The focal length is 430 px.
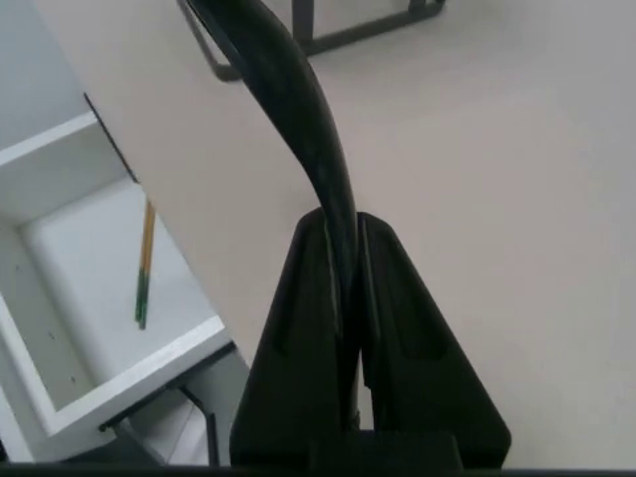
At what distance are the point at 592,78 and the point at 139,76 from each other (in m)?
0.323

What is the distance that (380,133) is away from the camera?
0.888 ft

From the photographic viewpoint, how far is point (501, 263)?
0.255 m

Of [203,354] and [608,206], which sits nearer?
[608,206]

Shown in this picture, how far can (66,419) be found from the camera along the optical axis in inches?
17.26

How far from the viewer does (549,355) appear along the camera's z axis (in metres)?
0.240

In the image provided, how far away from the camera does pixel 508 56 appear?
1.045 ft

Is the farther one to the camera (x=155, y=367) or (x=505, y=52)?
(x=155, y=367)

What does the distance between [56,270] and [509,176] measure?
597 millimetres

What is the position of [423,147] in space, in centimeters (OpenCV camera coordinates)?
(6.6, -5.7, 27.3)

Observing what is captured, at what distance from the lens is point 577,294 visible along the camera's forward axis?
257 millimetres

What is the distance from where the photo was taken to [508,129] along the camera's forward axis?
293 mm

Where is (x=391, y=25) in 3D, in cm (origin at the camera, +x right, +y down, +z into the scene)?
(5.1, -14.8, 30.0)

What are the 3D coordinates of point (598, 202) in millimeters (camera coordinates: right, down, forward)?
(184, -24, 286)

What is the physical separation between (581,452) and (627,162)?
19.9 cm

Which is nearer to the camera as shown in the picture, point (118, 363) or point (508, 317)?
point (508, 317)

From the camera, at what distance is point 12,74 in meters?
1.075

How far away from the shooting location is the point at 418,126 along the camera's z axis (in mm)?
278

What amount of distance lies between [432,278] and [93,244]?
0.540 metres

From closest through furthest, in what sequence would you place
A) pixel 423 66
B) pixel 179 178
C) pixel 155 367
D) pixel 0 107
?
pixel 179 178
pixel 423 66
pixel 155 367
pixel 0 107

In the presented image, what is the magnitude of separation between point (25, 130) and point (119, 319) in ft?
2.391

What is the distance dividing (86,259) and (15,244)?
91 millimetres

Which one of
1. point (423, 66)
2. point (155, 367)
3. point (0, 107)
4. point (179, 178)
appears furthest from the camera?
point (0, 107)
